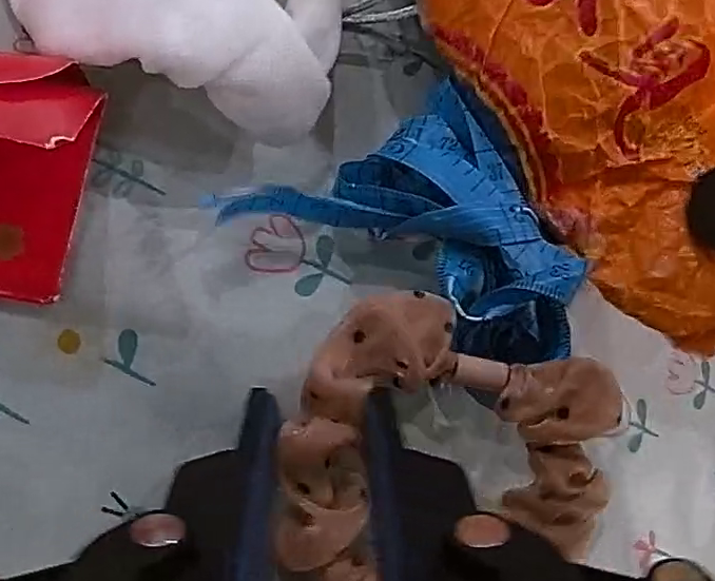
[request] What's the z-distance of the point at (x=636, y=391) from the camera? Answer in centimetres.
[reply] 16.3 cm.
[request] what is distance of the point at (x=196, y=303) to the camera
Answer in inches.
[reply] 5.2 in.
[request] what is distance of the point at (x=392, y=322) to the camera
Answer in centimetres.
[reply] 12.3 cm.
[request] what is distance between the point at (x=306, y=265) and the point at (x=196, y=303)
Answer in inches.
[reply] 1.0 in.
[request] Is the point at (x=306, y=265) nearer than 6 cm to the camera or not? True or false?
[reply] False.
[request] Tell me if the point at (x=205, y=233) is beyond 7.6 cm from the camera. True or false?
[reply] True.
